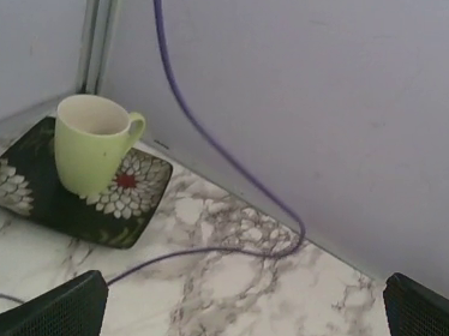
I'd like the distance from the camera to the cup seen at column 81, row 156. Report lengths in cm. 53.9
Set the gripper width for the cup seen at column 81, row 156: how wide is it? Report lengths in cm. 8.2
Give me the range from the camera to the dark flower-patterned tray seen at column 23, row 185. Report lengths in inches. 22.4
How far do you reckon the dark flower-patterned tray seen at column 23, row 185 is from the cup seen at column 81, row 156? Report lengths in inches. 3.6
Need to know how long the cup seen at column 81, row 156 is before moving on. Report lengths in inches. 4.9
